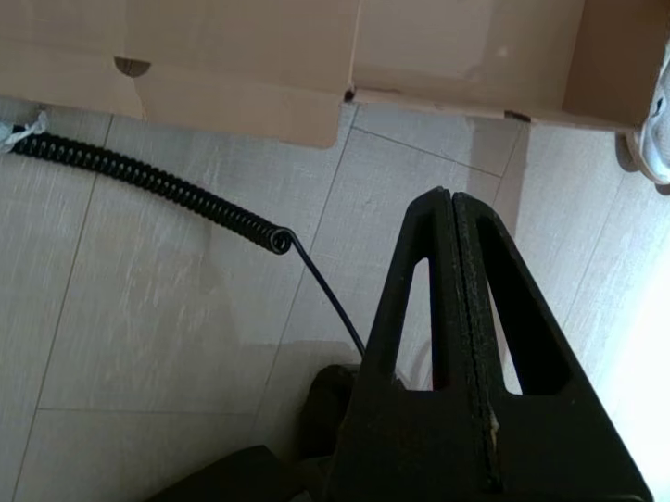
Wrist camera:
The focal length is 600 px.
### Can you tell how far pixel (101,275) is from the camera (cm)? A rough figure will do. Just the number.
56

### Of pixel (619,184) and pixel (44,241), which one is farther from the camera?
pixel (619,184)

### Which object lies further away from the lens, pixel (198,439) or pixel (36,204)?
pixel (198,439)

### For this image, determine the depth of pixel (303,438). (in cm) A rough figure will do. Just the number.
69

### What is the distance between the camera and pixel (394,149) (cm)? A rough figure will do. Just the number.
62

